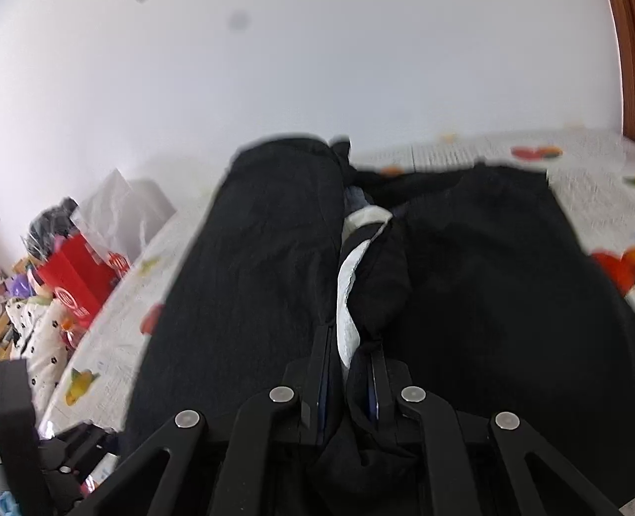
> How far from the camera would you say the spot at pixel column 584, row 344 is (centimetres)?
around 12.5 cm
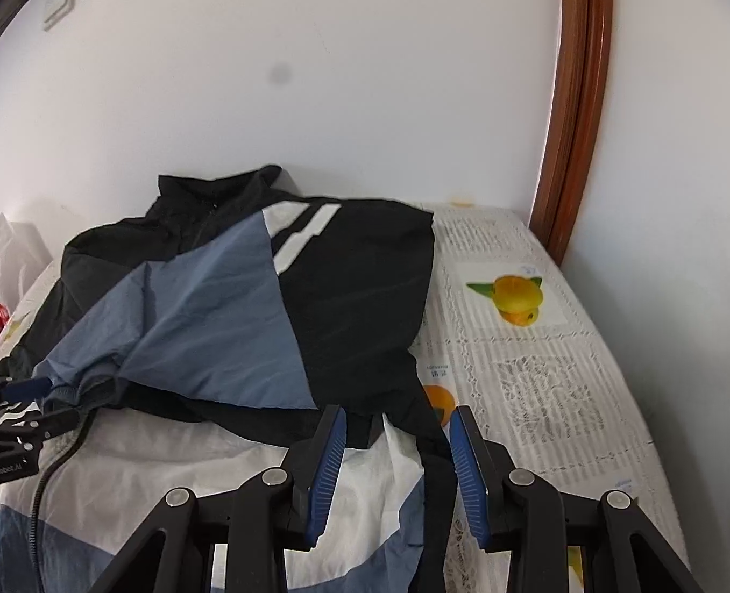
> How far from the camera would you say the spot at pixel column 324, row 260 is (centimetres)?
around 30.6 cm
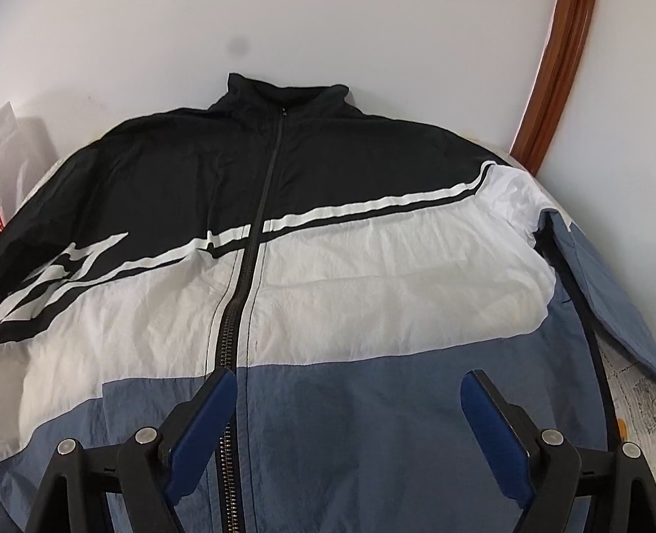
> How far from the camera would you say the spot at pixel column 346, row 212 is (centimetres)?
around 31.5 cm
